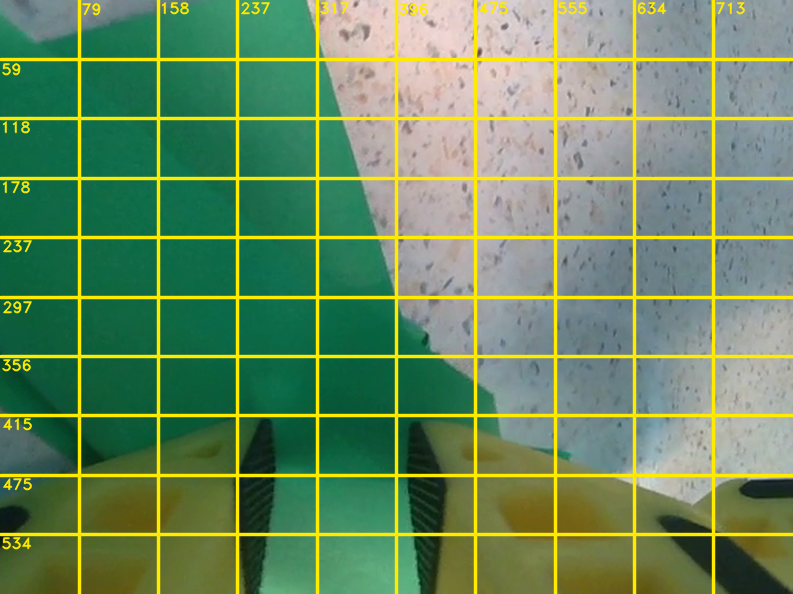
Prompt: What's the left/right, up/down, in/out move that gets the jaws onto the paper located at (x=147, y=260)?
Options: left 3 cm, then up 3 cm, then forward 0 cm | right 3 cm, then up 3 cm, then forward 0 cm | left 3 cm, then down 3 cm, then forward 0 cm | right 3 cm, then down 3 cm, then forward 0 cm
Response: left 3 cm, then up 3 cm, then forward 0 cm

